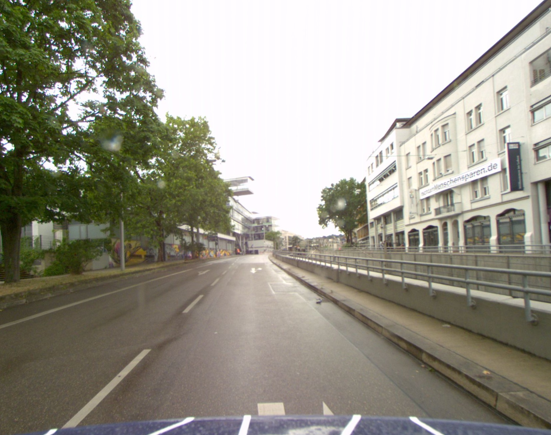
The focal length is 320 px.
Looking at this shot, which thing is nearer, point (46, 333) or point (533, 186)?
point (46, 333)

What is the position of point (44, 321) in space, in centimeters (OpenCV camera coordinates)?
(-609, 270, 772)

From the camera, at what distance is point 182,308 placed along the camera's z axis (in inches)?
356

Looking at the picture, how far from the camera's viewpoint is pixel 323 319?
23.9ft

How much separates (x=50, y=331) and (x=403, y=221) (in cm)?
5042

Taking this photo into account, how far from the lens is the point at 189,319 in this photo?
752 centimetres

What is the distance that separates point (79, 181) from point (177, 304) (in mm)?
15376

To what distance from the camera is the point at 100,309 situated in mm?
9341

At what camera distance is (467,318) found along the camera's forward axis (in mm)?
4845

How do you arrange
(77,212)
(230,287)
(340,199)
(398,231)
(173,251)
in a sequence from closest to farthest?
(230,287) → (77,212) → (173,251) → (398,231) → (340,199)

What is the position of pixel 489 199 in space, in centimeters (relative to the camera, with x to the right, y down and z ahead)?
(1968, -149, 3259)

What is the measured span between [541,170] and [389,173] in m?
27.7

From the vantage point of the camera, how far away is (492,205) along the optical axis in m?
31.9

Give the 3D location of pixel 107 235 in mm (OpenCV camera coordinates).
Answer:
(-17731, 1974, 32465)

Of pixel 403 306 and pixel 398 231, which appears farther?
pixel 398 231

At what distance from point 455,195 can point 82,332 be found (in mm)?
39504

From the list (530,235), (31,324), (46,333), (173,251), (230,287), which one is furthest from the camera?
(173,251)

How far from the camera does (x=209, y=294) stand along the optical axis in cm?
1182

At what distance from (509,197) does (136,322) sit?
3294 cm

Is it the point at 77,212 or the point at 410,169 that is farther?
the point at 410,169

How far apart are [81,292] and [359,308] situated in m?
12.0

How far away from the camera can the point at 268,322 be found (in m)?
7.17

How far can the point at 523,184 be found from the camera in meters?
28.5
